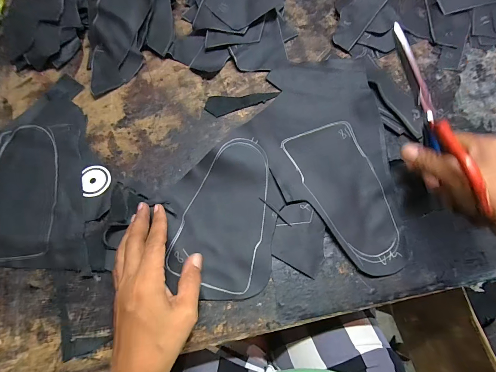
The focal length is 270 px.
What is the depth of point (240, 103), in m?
0.36
